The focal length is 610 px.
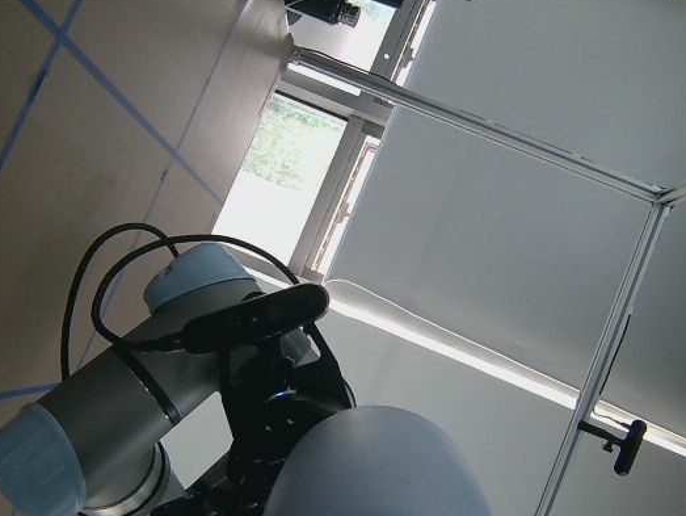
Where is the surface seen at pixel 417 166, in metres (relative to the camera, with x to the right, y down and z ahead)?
(0.293, -0.360, 2.407)

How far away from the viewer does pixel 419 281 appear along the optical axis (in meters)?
2.387

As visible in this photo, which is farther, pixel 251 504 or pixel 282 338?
pixel 282 338

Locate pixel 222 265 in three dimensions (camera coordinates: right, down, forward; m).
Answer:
(-0.093, 0.006, 0.467)

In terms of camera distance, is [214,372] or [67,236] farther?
[67,236]

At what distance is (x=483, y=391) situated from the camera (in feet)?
7.632

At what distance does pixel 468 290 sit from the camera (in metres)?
2.372

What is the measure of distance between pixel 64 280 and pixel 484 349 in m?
1.834

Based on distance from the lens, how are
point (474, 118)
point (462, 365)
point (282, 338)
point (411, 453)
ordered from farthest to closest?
point (462, 365) > point (474, 118) > point (282, 338) > point (411, 453)

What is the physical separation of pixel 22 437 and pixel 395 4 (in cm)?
97.8

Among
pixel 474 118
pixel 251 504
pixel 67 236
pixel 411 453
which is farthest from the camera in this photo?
pixel 474 118

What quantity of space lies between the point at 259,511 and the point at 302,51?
1.273m

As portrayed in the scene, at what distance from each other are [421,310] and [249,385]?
2.047 m

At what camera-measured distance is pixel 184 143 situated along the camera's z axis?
40.05 inches

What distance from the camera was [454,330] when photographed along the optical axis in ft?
7.769

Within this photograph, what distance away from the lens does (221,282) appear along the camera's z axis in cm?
45.6

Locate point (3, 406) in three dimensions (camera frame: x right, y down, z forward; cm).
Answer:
(-43.2, 18.8, 76.3)

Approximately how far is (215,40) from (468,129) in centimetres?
64.2

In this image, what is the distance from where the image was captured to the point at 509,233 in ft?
7.783

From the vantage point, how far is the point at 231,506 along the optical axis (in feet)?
0.893

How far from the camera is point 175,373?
433 mm

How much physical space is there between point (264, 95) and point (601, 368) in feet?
3.089

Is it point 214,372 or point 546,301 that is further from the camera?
point 546,301
